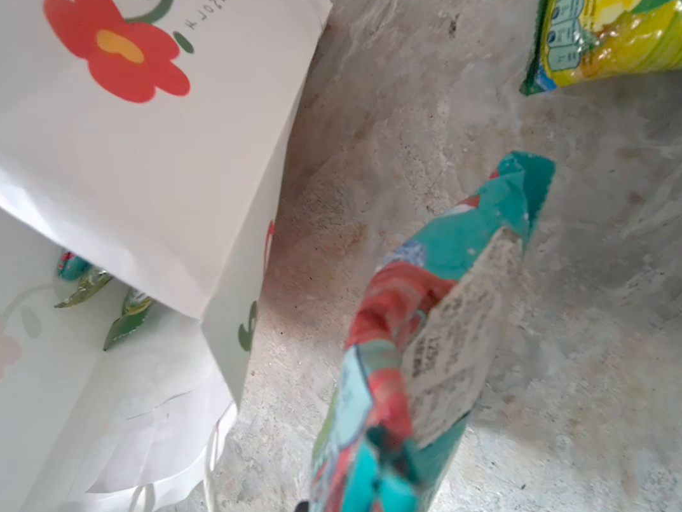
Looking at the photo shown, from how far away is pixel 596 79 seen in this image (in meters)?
0.180

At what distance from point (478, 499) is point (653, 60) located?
0.181 m

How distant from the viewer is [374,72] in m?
0.266

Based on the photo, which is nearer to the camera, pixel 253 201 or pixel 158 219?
pixel 158 219

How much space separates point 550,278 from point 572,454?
0.224ft

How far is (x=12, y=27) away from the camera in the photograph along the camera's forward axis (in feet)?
0.328

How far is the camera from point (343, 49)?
11.15 inches

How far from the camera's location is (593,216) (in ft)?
0.607

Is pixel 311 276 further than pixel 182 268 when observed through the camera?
Yes

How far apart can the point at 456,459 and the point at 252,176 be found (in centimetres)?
16.0

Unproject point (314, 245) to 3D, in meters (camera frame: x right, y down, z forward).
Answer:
(-0.018, -0.005, 0.279)

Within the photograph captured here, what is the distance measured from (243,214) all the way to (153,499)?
127 millimetres

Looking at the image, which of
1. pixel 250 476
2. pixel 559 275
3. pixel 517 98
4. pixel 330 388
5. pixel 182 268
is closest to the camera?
pixel 182 268

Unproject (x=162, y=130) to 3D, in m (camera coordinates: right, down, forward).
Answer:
(-0.050, -0.032, 0.117)

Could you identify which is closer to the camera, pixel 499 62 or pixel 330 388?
pixel 499 62

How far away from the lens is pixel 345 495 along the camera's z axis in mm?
64

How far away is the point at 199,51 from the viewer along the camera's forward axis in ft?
0.485

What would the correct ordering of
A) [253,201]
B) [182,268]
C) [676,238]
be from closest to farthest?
[182,268] < [253,201] < [676,238]

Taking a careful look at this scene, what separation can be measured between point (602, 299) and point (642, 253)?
0.071 feet

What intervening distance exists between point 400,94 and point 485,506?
20.4 cm

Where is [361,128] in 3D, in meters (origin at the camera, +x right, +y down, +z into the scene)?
(0.011, -0.071, 0.267)

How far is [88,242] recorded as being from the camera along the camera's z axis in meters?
0.089

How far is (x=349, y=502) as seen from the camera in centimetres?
6.3
